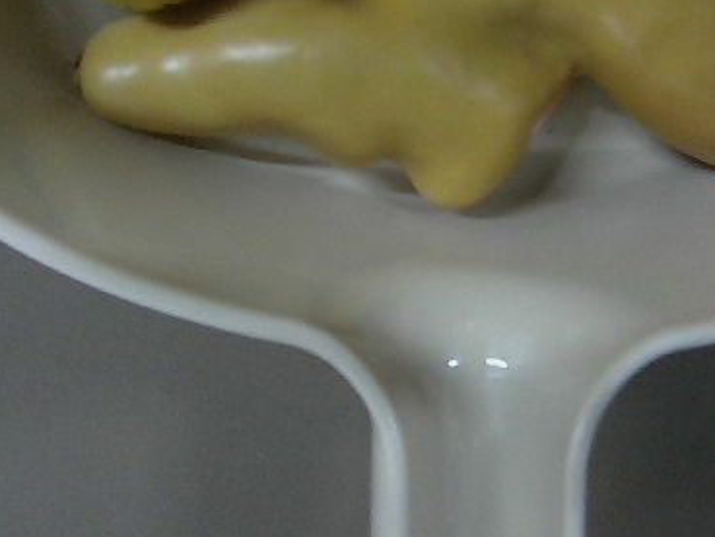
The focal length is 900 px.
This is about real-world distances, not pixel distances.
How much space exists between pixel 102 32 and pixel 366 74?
5.1 cm

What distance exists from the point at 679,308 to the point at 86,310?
0.125m

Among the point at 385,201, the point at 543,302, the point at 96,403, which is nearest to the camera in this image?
the point at 543,302

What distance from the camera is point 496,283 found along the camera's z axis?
15.8 cm

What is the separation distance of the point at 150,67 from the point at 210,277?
0.142 feet

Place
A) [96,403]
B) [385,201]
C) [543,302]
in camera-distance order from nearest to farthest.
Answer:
[543,302], [385,201], [96,403]

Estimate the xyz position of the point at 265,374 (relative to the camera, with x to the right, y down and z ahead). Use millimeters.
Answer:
(-21, 24, 208)

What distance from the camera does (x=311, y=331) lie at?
14.0cm

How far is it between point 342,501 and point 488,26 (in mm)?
117

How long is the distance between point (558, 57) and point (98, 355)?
11.8cm

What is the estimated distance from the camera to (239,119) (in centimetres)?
16.7

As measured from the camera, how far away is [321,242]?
0.166 meters

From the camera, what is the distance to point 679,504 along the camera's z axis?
0.219 metres

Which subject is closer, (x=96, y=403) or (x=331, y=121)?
(x=331, y=121)

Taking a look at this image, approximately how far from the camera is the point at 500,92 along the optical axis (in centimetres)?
16.4

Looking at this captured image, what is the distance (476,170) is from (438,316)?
0.032m

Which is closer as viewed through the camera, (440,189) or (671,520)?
(440,189)

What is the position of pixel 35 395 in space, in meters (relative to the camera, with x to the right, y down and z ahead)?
(-0.072, 0.028, 0.208)

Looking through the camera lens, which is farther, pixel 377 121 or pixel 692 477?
pixel 692 477

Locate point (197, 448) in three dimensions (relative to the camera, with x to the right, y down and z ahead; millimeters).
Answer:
(-37, 41, 213)

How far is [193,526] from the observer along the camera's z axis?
218mm

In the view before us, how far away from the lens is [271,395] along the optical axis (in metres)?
0.209

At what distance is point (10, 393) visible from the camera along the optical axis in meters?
0.207
